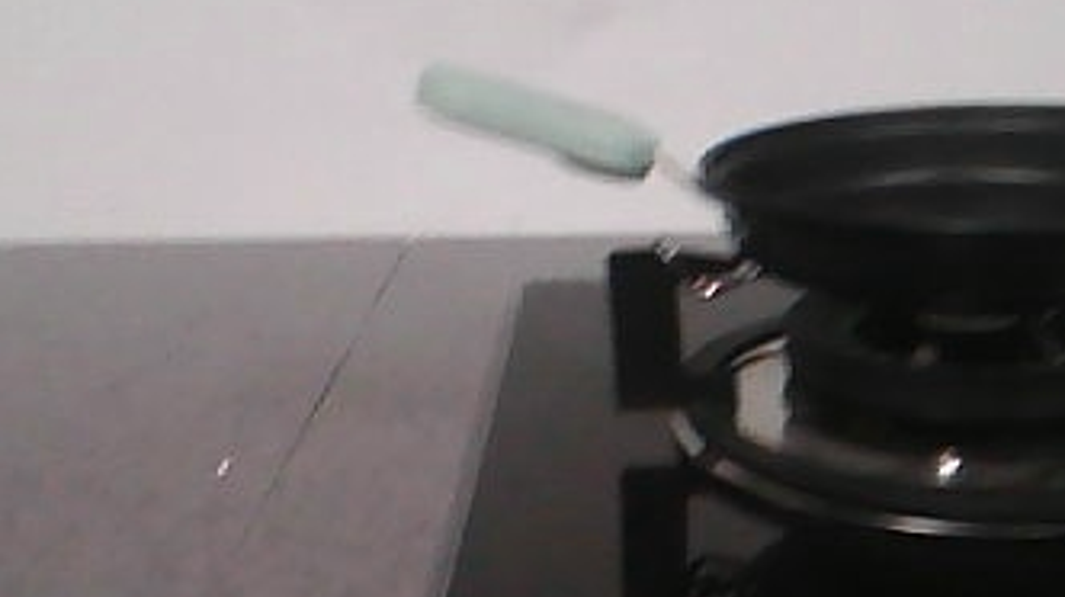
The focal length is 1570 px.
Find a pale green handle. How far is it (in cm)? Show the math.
Position in the image: (473, 97)
Edges: (422, 80), (656, 159)
Size in the image = sqrt((656 - 422)^2 + (159 - 80)^2) = 247 px
Real size: about 6.4 cm
Distance = focal length * real size / size in the image = 1570 * 6.4 / 247 = 40.7 cm
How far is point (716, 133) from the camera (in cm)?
72.4
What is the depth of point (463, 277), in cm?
66.9
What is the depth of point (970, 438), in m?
0.425
